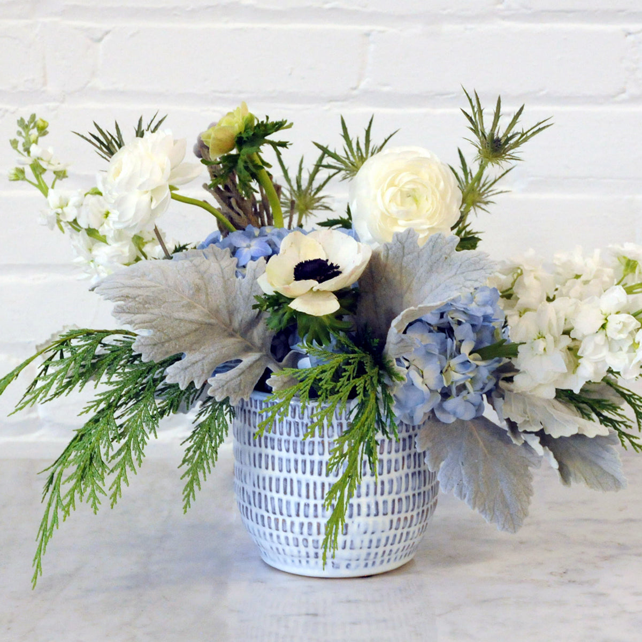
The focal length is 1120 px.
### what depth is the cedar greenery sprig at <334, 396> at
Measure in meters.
0.625

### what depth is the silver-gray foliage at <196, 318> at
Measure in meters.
0.644

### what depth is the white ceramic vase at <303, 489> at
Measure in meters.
0.692

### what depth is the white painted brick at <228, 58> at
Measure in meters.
0.993

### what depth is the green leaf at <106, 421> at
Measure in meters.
0.676

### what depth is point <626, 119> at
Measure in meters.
0.999

